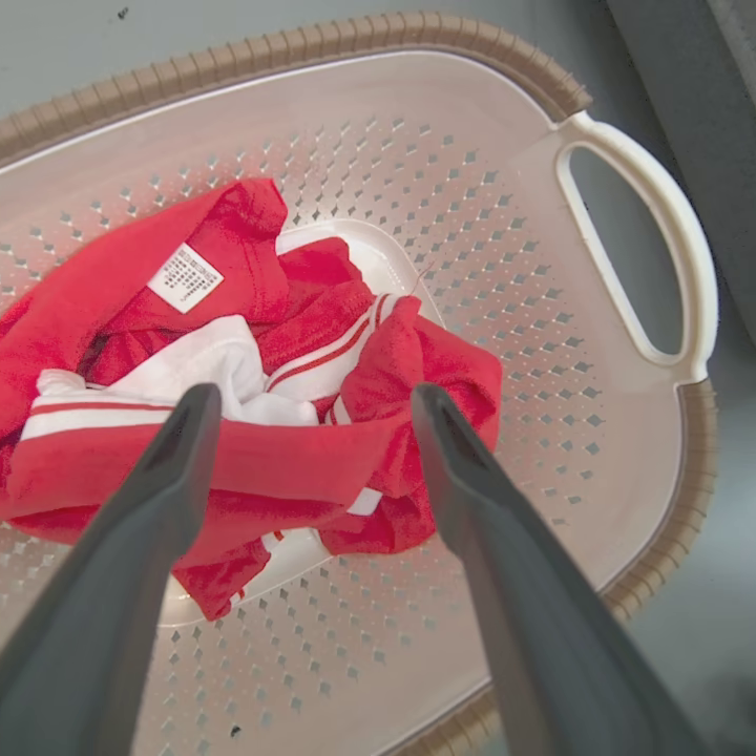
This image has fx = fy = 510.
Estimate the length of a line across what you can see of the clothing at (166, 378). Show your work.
True size ~ 19.9 cm
Endpoints: (43, 282), (388, 551)
Size in the image = sqrt((388 - 43)**2 + (551 - 282)**2) = 437 px
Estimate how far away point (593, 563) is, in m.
0.192
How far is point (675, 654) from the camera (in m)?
0.356
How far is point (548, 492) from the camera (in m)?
0.239
